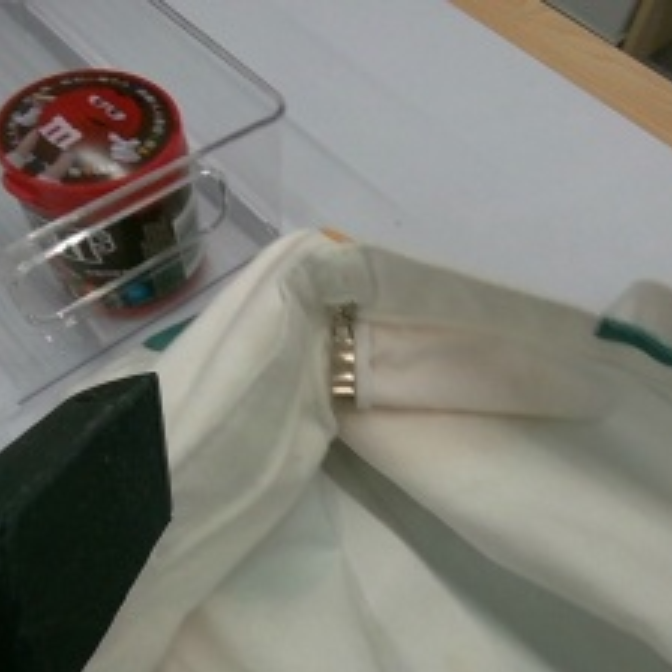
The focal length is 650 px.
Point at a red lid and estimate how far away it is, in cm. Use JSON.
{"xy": [85, 130], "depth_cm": 22.9}
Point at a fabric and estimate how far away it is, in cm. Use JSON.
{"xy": [376, 577], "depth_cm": 23.1}
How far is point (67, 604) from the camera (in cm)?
6.9
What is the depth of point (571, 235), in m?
0.34
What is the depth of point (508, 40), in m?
0.47
